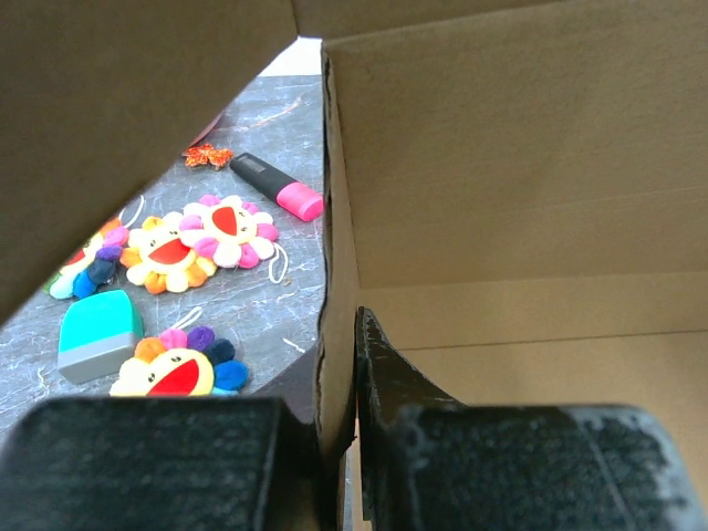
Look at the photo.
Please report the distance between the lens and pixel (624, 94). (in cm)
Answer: Approx. 14.6 cm
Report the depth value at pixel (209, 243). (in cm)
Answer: Approx. 30.2 cm
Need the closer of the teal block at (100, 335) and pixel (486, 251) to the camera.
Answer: Pixel (486, 251)
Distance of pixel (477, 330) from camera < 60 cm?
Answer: Yep
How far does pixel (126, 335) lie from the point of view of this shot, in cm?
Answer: Approx. 25.8 cm
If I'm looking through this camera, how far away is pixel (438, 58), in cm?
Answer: Approx. 13.4 cm
